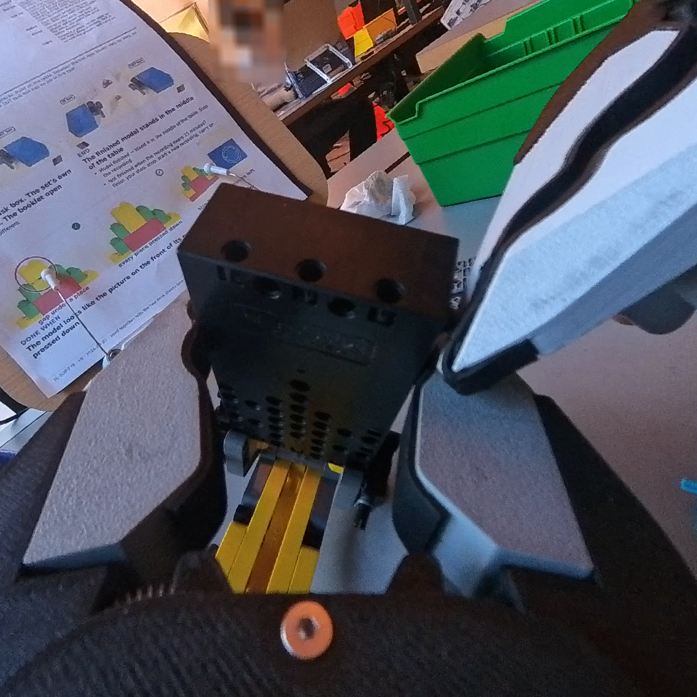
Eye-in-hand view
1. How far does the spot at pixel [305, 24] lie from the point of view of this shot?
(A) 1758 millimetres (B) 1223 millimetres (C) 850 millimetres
A
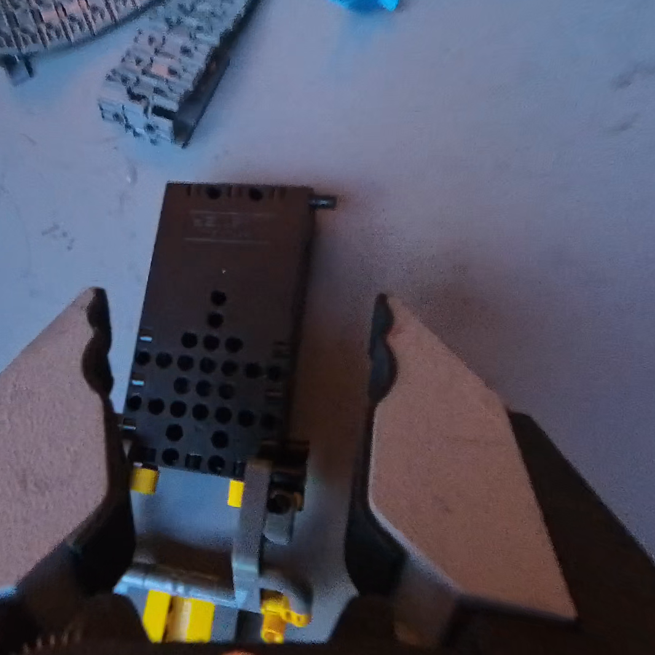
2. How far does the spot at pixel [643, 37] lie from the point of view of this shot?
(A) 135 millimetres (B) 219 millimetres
B
